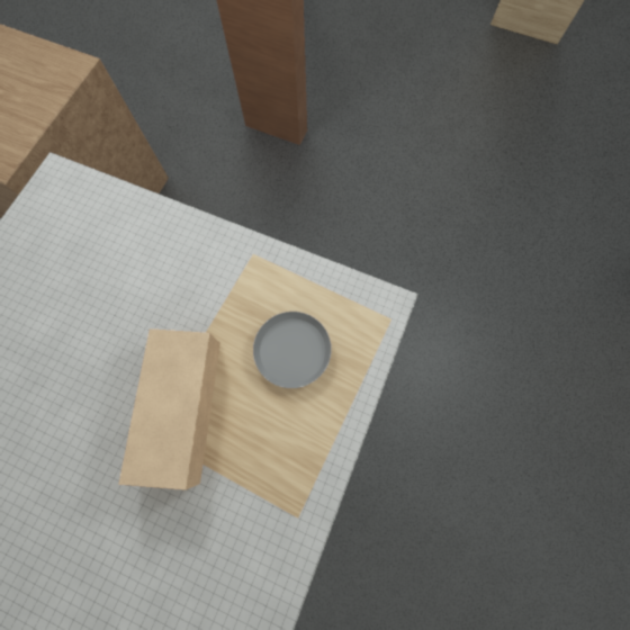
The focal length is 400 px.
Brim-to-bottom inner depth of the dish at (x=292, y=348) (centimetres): 1.6 centimetres
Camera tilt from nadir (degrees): 17°
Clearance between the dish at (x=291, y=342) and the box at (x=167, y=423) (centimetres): 6.5 centimetres
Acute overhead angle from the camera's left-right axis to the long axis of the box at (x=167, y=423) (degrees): 86°
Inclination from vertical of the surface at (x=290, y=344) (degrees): 90°
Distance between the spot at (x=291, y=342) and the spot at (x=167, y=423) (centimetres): 24.8 centimetres
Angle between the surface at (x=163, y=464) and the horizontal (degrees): 0°
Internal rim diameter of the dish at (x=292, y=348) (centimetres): 13.8 centimetres
